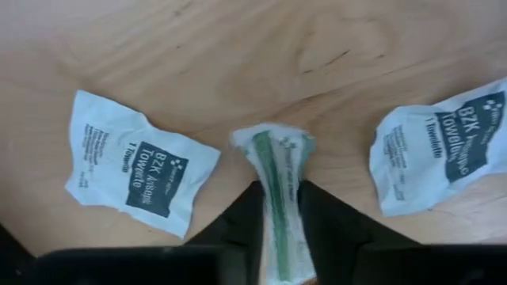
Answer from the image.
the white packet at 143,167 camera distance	10.2 cm
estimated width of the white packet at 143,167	5.2 cm
